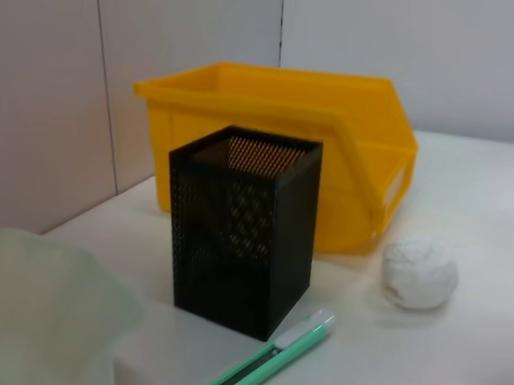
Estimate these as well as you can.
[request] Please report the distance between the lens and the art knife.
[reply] The art knife appears at a camera distance of 11.1 inches.
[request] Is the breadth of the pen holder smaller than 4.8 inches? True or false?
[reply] true
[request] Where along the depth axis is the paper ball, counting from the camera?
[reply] The distance from the camera to the paper ball comes out to 12.6 inches.
